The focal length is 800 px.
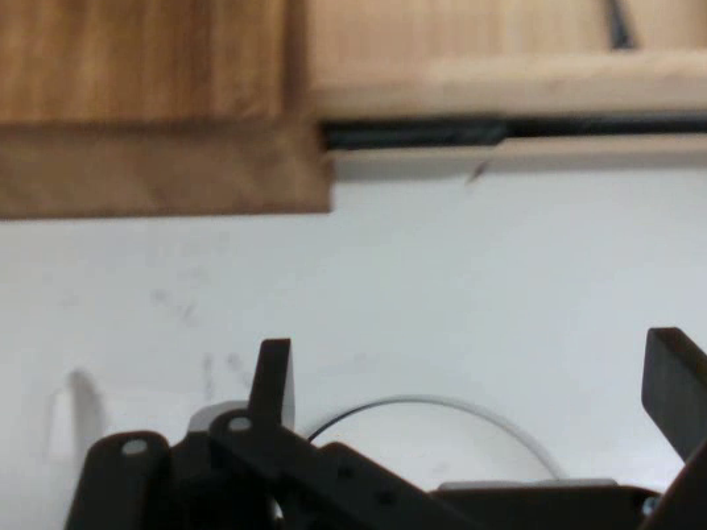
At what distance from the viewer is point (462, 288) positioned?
0.50 m

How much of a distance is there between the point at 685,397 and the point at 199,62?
1.016 feet

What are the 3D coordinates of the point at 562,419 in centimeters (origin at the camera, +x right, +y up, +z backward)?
(12.3, -9.2, -47.6)

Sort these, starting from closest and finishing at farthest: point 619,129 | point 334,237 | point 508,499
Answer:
point 508,499 → point 619,129 → point 334,237

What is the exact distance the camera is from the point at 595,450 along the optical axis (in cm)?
47.0

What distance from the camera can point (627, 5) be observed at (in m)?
0.53

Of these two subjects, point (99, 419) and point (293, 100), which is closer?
point (293, 100)

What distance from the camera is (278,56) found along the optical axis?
1.331 ft

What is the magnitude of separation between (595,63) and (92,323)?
333mm

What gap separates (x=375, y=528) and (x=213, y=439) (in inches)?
1.58

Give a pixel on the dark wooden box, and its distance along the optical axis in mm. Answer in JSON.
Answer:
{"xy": [102, 83], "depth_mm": 403}

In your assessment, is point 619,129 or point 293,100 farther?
point 619,129

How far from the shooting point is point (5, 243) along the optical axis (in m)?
0.52

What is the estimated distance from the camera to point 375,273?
507mm

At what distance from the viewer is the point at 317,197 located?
0.50 metres

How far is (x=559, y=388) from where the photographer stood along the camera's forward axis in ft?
1.58

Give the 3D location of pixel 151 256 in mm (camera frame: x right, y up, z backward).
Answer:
(-131, 6, -515)

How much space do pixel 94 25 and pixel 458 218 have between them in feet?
0.81
